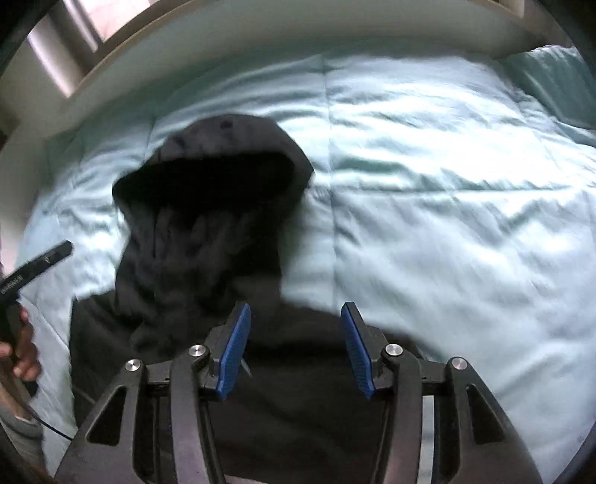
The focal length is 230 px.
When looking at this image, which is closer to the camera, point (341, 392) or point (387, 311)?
point (341, 392)

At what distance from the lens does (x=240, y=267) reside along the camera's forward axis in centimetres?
22.2

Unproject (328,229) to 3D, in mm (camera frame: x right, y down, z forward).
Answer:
(38, -22, 274)

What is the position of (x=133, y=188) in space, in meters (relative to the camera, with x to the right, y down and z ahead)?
(-0.233, -0.084, 0.258)

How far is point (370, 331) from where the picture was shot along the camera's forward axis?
0.088 meters

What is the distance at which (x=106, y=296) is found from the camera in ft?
0.784

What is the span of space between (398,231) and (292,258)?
12.8cm

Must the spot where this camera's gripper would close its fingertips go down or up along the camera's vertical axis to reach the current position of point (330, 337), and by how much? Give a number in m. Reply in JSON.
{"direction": "down", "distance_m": 0.046}

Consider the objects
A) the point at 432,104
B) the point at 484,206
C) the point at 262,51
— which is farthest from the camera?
the point at 262,51

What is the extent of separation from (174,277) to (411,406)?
0.248 meters

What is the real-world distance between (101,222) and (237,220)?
38.9 centimetres

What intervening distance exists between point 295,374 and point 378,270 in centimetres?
14.0

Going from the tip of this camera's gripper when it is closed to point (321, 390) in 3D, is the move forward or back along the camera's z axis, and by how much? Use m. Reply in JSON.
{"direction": "forward", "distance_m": 0.043}

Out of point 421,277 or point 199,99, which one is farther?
point 199,99

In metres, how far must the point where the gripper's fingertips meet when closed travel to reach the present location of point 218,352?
0.062

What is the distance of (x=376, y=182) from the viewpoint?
268mm

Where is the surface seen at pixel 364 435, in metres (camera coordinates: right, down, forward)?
(0.057, 0.158, 0.138)

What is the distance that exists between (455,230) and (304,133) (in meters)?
0.248

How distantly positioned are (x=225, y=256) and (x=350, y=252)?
13.8cm

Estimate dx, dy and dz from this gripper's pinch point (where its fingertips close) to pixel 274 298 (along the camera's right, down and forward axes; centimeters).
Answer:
(-2.2, 1.3, 8.8)

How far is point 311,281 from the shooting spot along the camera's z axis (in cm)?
26.2

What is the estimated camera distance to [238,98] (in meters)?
0.342

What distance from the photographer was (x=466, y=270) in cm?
20.8

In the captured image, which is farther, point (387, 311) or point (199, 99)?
point (199, 99)

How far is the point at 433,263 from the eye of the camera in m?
0.225

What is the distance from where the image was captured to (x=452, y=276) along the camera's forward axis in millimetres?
213

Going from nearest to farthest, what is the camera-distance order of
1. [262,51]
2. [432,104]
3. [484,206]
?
[484,206], [432,104], [262,51]
